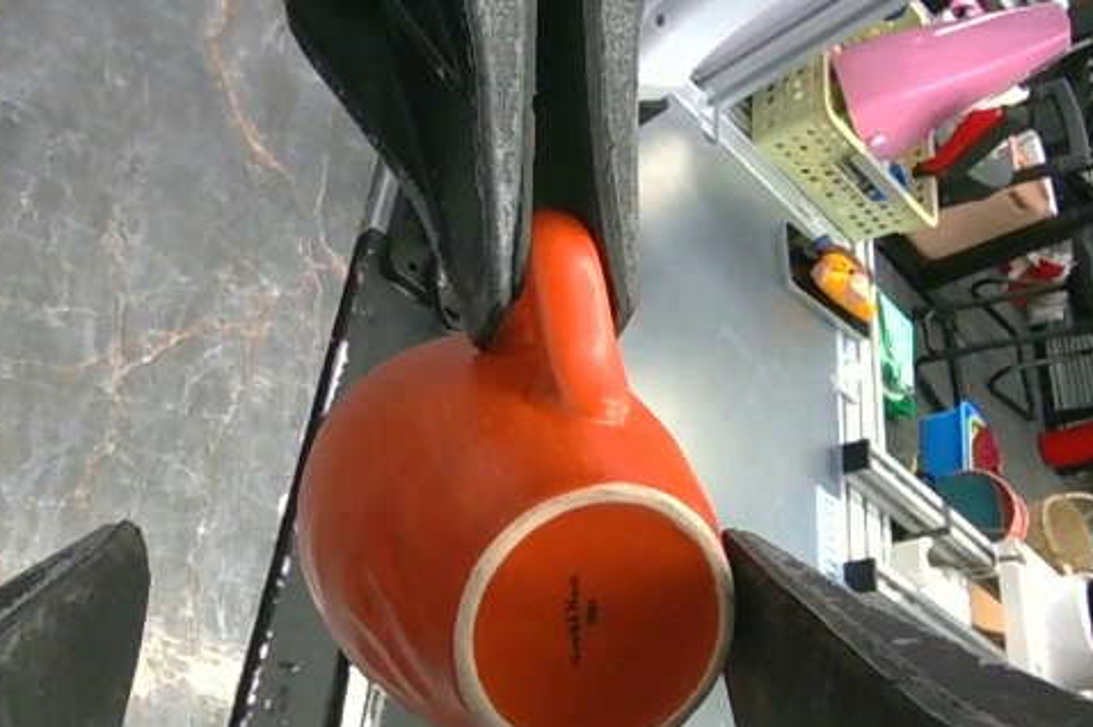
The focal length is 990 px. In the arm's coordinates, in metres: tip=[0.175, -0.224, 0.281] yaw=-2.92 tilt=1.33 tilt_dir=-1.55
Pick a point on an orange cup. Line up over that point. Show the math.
Orange cup: pixel (506, 533)
Spot straight below the gripper: (425, 547)
Gap right in the image ≈ -0.008 m (measured parallel to the ground, though from here the point appears right of the landing spot)
Gap up in the image ≈ -0.004 m
Image right, in the arm's axes = (cos(yaw), sin(yaw)) = (cos(-2.92), sin(-2.92)) = (-0.976, -0.220)
Image up, in the arm's axes = (-sin(yaw), cos(yaw)) = (0.220, -0.976)
Move = gap right × image right + gap up × image up = -0.008 × (-0.976, -0.220) + (-0.004) × (0.220, -0.976) = (0.007, 0.006) m
Goal = tip + move = (0.175, -0.224) + (0.007, 0.006) = (0.182, -0.218) m
Length of the move = √(0.007² + 0.006²) = 0.009 m
Lined up to begin with (within 0.02 m)? 0.009 < 0.02, so yes
